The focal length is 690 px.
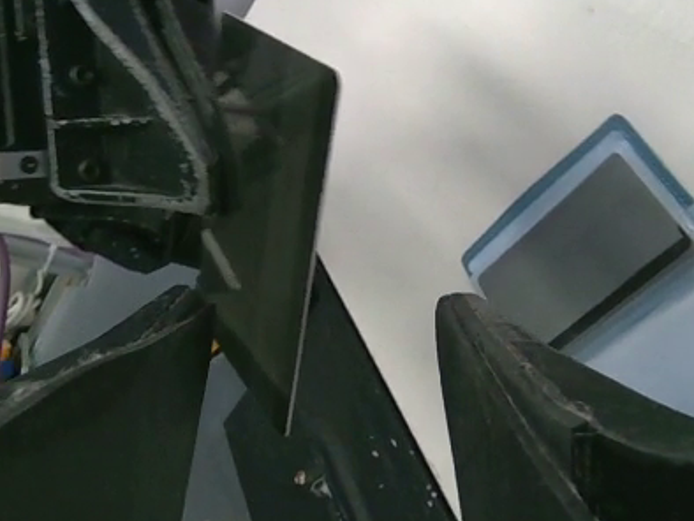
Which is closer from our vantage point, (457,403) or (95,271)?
(457,403)

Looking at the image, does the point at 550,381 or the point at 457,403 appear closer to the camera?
the point at 550,381

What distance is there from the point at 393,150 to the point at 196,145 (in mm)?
263

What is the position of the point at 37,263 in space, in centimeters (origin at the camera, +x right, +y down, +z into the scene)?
(-31.5, 0.2, 70.4)

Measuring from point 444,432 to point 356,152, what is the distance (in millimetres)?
188

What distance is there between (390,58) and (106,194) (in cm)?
28.3

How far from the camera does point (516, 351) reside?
104mm

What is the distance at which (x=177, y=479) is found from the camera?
124 mm

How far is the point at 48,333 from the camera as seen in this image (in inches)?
32.01

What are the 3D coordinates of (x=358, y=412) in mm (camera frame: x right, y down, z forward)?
(7, 82, 382)

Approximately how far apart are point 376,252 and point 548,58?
0.466ft

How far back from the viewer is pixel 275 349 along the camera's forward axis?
0.14m

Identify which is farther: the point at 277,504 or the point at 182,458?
the point at 277,504

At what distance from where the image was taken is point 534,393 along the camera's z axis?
8.8cm

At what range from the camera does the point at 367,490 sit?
0.36 m

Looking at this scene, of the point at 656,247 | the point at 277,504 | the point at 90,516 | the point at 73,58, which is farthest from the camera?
the point at 277,504

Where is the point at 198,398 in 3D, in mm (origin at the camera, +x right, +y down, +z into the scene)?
(-29, 27, 140)

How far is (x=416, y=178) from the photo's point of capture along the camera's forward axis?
389 millimetres

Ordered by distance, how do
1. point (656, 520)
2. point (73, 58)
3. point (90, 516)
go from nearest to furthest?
point (656, 520) → point (90, 516) → point (73, 58)

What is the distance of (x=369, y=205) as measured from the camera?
417 millimetres

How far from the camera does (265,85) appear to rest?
140 millimetres

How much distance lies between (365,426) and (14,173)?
9.08 inches

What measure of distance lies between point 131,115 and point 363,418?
0.788 ft
